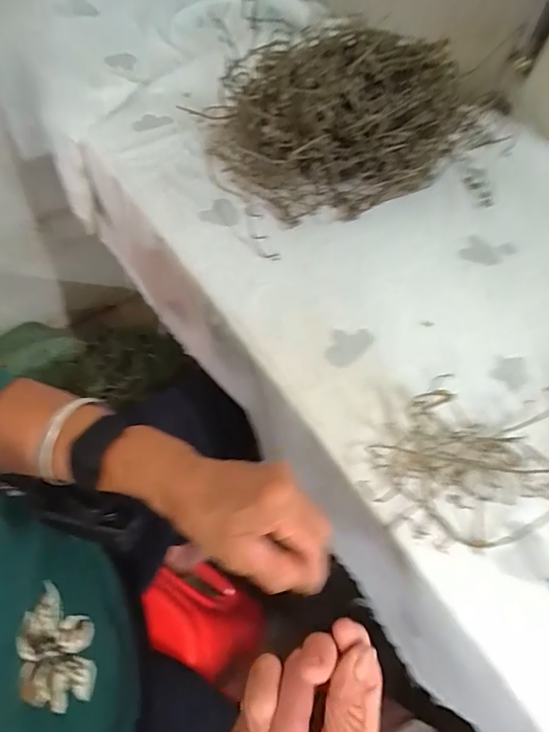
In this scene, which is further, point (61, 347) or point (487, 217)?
point (61, 347)

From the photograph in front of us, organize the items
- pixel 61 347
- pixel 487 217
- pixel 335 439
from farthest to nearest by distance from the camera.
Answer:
pixel 61 347 > pixel 487 217 > pixel 335 439

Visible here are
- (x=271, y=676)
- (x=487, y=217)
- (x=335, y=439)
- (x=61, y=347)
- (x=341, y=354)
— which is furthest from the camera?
(x=61, y=347)

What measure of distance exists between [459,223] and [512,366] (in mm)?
189

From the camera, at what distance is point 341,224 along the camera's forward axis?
482 millimetres

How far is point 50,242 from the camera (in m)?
1.035

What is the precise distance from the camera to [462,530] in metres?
0.319

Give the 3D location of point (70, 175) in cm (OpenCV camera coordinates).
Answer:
(-29.7, -27.6, 60.4)

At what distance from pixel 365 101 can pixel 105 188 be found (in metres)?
0.350

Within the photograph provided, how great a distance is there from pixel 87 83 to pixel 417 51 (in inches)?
19.05

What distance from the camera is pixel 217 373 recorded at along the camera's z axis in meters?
0.616

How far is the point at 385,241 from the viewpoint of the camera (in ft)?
1.537

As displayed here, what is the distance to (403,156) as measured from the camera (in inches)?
18.68

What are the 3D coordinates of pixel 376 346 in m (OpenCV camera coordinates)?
(0.100, -0.020, 0.408)

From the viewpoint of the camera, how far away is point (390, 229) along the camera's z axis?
0.476m

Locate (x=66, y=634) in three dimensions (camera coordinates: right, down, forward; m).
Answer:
(-0.139, 0.179, 0.278)

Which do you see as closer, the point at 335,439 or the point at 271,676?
the point at 271,676

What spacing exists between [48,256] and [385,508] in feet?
3.519

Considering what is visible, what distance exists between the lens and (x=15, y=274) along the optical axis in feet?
3.453

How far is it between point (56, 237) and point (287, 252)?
804 mm

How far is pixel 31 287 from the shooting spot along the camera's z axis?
42.64 inches

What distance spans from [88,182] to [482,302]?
54.1 cm

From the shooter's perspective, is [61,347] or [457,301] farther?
[61,347]
